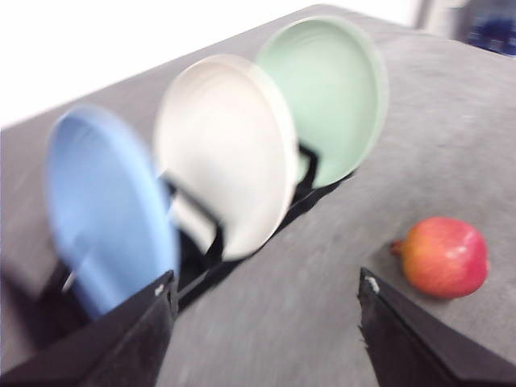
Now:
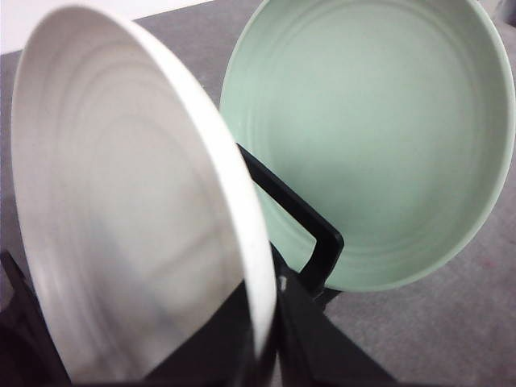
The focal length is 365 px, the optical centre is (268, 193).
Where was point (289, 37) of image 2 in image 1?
[277, 62]
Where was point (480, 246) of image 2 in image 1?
[403, 166]
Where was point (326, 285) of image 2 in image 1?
[314, 186]
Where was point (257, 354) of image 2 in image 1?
on the gripper
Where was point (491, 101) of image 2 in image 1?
[371, 78]
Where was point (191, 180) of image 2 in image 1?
[250, 121]
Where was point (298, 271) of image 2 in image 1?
[299, 183]
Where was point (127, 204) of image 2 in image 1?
[219, 143]
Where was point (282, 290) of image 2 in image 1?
on the gripper
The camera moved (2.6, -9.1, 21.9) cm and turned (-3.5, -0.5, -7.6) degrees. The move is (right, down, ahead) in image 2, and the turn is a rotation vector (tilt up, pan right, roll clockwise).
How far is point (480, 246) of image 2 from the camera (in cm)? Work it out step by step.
In image 1: (403, 166)
Lens distortion: small
Without the rotation = (403, 166) rotated by (3.5, 0.5, 7.6) degrees = (411, 162)
Shift in y = 162 - 246 = -84 px
Pixels from centre = 162 - 193 = -31 px
Depth = (focal length * move down - pixels from centre * move ahead) / shift = (365 * (-9.1) - (-31) * 21.9) / (-84) = (-3321.5 - (-678.9)) / (-84) = -2642.6 / (-84) = 31.5 cm
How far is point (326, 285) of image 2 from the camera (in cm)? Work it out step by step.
In image 1: (314, 186)
Lens distortion: small
Without the rotation = (314, 186) rotated by (3.5, 0.5, 7.6) degrees = (319, 170)
Shift in y = 170 - 285 = -115 px
Pixels from centre = 170 - 193 = -23 px
Depth = (focal length * move down - pixels from centre * move ahead) / shift = (365 * (-9.1) - (-23) * 21.9) / (-115) = (-3321.5 - (-503.7)) / (-115) = -2817.8 / (-115) = 24.5 cm
